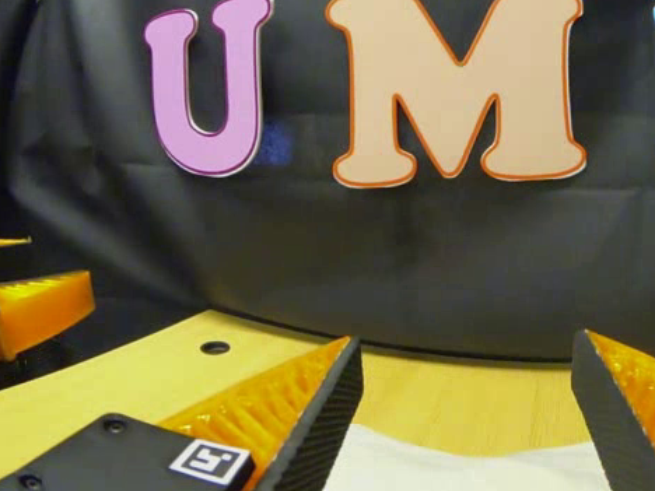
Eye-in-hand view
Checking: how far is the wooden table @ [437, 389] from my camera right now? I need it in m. 0.630
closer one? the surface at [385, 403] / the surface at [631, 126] surface at [631, 126]
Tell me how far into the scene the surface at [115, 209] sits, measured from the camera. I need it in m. 0.726
